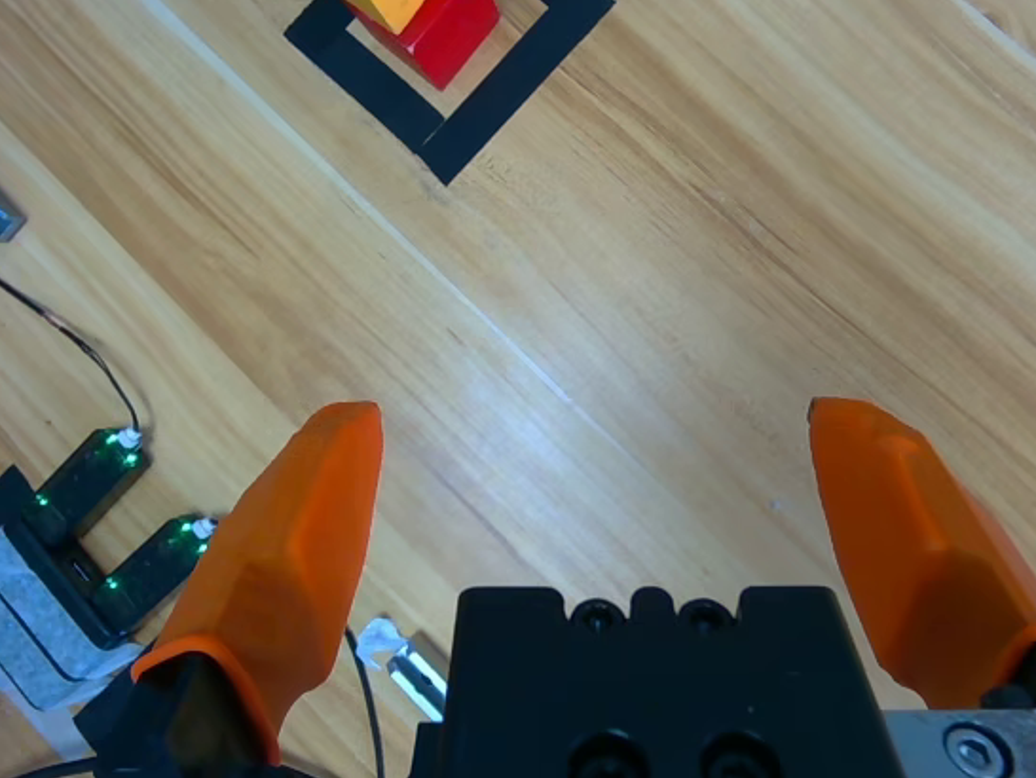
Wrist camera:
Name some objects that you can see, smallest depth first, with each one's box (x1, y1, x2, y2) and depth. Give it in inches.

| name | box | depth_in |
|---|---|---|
| black electronic device | [91, 514, 214, 634] | 12.4 |
| black electronic device | [23, 429, 152, 548] | 12.4 |

